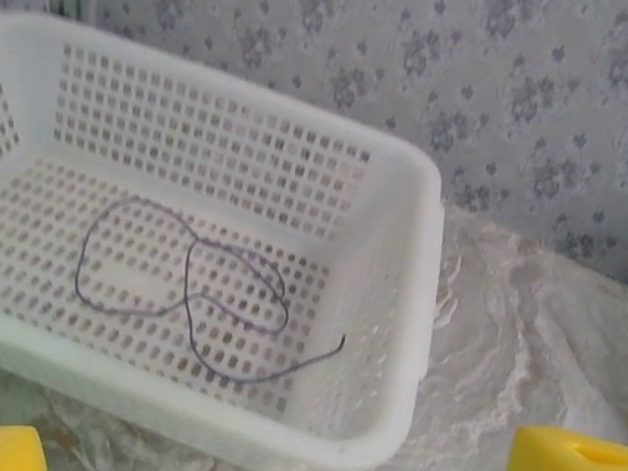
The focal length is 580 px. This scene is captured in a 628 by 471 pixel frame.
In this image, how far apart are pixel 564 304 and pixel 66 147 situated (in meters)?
0.441

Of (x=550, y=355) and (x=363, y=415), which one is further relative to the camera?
(x=550, y=355)

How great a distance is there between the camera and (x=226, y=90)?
0.420 m

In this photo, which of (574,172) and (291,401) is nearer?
(291,401)

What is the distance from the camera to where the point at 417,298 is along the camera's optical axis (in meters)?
0.307

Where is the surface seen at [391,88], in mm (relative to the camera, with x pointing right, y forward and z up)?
(80, 616, 154)

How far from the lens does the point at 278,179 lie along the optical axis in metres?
0.443

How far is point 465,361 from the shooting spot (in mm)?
430

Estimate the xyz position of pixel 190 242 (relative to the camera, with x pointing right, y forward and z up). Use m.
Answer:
(-0.094, 0.431, -0.006)

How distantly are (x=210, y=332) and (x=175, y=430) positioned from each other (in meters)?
0.089

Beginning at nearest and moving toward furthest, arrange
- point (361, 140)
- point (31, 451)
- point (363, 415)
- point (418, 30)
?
point (31, 451) < point (363, 415) < point (361, 140) < point (418, 30)

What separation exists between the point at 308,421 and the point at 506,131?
15.32 inches

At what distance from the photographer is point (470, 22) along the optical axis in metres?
0.553

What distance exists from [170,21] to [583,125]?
1.504 ft

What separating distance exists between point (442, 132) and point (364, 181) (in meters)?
0.226

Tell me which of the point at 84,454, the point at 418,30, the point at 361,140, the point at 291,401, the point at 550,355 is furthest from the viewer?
the point at 418,30

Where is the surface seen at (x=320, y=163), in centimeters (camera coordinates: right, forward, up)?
(0.4, 43.1, 5.3)

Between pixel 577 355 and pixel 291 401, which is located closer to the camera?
pixel 291 401

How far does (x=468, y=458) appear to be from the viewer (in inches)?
14.64

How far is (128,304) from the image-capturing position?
1.227ft

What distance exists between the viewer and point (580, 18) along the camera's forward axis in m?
0.518

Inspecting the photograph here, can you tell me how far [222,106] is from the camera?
1.406ft

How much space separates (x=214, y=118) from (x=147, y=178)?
0.077 m
